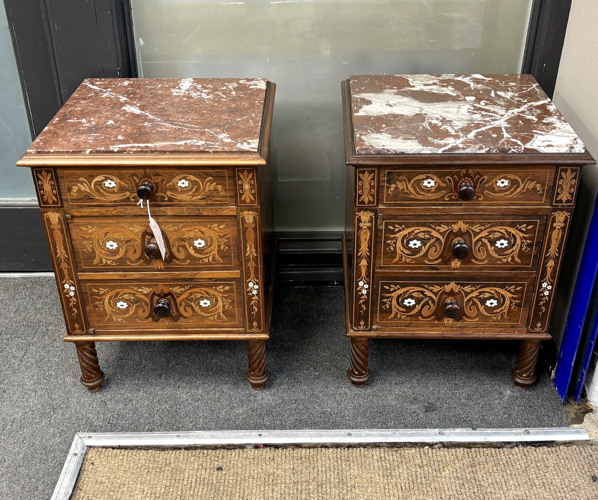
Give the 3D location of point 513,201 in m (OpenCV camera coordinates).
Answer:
(0.53, -0.12, 1.54)

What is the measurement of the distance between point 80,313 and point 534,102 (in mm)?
1378

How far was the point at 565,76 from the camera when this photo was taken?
1867 millimetres

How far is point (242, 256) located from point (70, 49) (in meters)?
0.92

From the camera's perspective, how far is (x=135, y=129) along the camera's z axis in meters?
1.58

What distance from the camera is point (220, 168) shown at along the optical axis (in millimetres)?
1506

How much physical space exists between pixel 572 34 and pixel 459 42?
35cm

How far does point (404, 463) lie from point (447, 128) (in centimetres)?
88

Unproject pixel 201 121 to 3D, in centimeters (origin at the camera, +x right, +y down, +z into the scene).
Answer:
(-25, -33, 162)

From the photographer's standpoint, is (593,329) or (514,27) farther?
(514,27)

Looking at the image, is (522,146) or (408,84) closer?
(522,146)

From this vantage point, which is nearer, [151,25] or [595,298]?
[595,298]

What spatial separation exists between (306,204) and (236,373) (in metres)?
0.69

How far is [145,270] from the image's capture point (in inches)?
65.8

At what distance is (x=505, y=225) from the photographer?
1581mm

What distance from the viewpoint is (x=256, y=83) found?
1857 mm

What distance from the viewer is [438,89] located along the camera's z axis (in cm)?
179

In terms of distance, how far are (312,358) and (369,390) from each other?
23cm

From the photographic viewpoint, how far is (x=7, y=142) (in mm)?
2226

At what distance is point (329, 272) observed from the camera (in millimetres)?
2347

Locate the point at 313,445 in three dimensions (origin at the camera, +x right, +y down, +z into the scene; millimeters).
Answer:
(40, 534, 1706)
